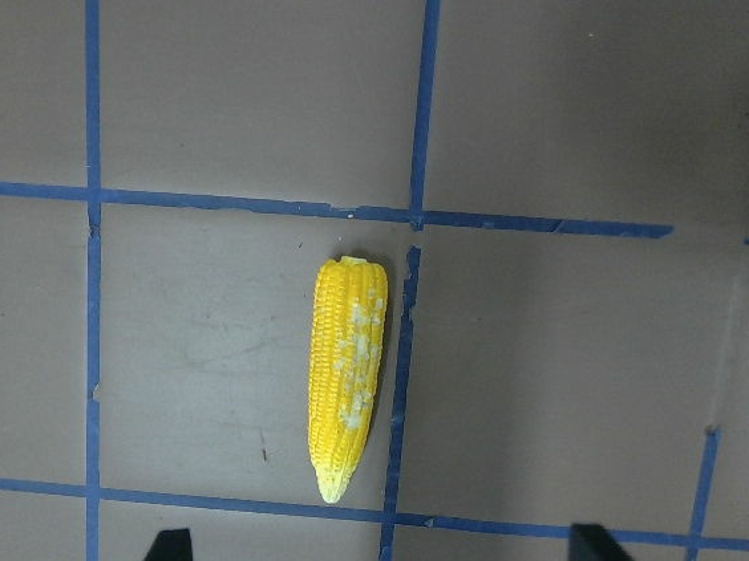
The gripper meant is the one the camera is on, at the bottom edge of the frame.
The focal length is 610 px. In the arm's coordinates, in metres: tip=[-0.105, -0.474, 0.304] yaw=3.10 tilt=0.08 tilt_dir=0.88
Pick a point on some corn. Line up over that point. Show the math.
Corn: at (348, 308)
Going straight down, the gripper lands at: (364, 337)
Error right in the image ≈ -0.011 m
Error up in the image ≈ 0.021 m
Image right, in the arm's axes = (cos(yaw), sin(yaw)) = (cos(3.10), sin(3.10)) = (-0.999, 0.042)
Image up, in the arm's axes = (-sin(yaw), cos(yaw)) = (-0.042, -0.999)
Move = error right × image right + error up × image up = -0.011 × (-0.999, 0.042) + 0.021 × (-0.042, -0.999) = (0.010, -0.021) m
Target = tip + move = (-0.105, -0.474) + (0.010, -0.021) = (-0.095, -0.495) m
Distance to move = √(0.010² + (-0.021)²) = 0.023 m
Lined up already (within 0.02 m)? 0.023 ≥ 0.02, so no
